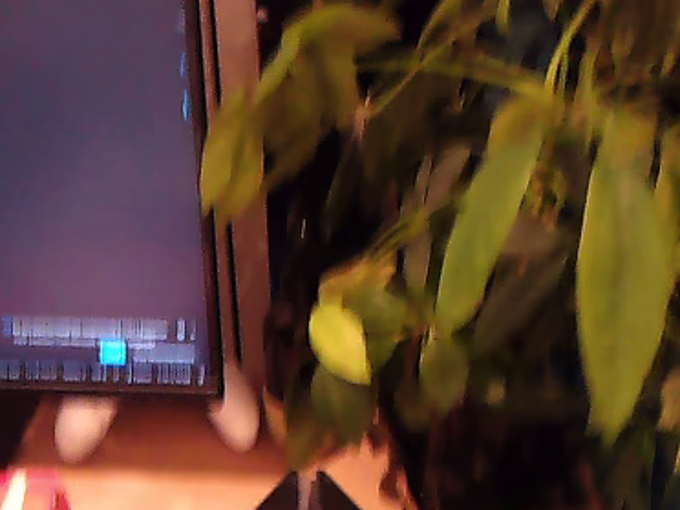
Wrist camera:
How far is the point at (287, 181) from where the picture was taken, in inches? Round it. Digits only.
22

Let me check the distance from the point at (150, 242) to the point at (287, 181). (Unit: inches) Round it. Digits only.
5

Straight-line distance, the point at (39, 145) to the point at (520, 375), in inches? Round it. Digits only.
12

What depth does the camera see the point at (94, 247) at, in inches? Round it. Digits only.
18

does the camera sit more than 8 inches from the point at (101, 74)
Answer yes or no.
Yes.

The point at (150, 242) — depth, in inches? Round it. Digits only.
18

